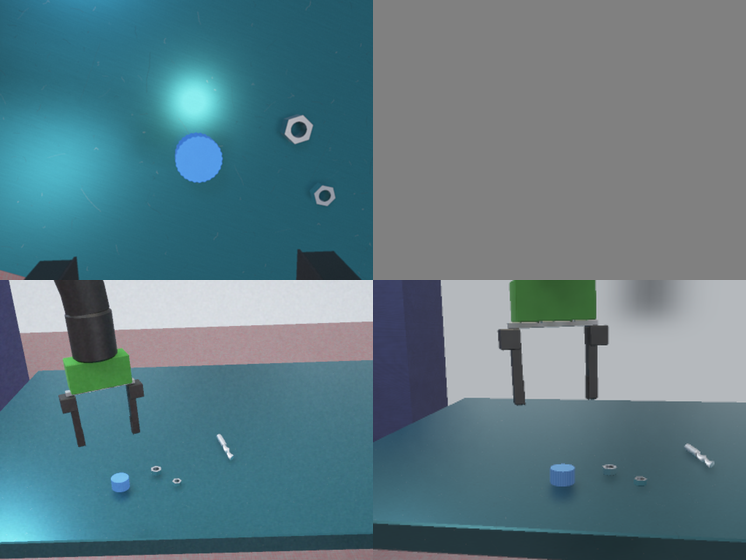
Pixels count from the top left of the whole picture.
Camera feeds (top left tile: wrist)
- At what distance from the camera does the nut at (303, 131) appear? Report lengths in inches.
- 7.1 in
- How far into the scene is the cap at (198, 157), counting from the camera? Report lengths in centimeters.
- 16.6 cm
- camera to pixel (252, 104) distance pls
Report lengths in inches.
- 7.1 in
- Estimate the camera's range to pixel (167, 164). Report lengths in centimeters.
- 18.4 cm
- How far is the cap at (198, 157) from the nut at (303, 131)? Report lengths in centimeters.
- 7.2 cm
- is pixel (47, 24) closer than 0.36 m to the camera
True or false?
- true
